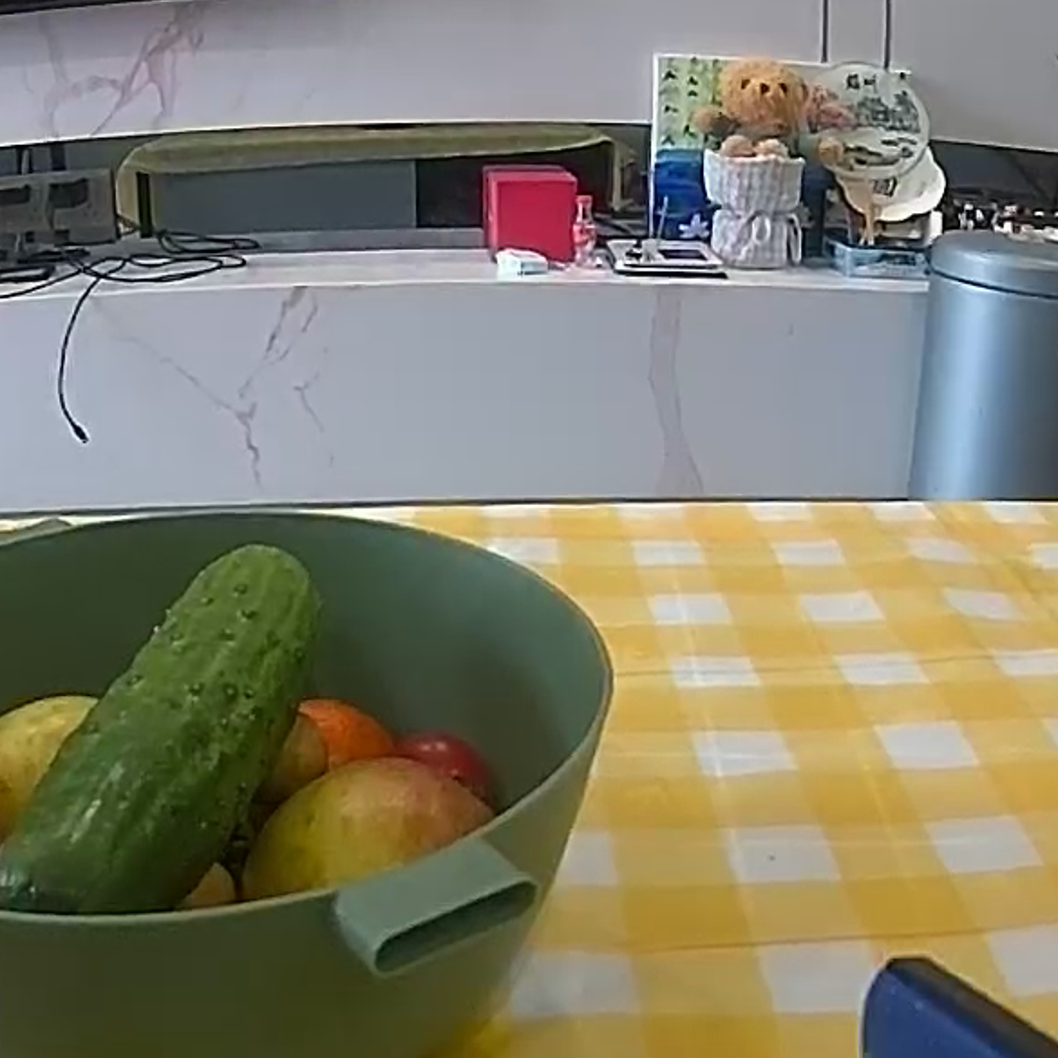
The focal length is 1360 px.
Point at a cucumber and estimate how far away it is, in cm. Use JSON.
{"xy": [145, 793], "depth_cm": 24.8}
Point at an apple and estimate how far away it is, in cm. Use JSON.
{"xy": [366, 816], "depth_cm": 28.1}
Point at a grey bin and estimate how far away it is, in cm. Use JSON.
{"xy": [1019, 319], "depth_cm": 147.1}
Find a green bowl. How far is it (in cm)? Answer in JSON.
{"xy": [255, 1011], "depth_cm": 22.9}
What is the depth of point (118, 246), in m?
1.882
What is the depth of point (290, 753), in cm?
32.5
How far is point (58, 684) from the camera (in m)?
0.368
